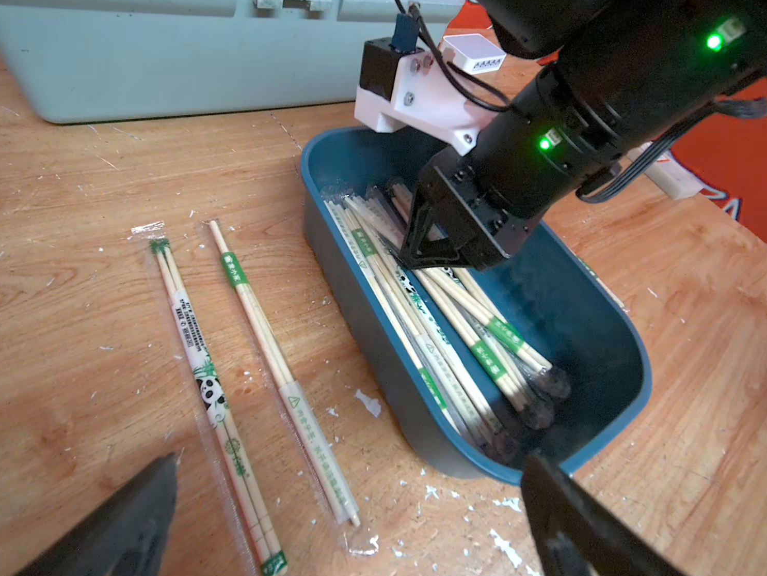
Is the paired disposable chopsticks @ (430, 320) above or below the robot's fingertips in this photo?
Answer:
above
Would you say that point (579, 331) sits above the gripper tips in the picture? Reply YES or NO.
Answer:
YES
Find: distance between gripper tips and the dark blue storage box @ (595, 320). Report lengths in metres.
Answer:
0.227
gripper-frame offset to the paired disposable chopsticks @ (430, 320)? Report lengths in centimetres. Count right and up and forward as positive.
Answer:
[+6.3, -5.5, +15.3]
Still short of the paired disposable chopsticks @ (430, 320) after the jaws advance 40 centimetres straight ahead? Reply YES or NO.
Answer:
NO
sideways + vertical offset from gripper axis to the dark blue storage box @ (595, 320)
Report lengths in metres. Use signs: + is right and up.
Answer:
[+0.174, -0.046]
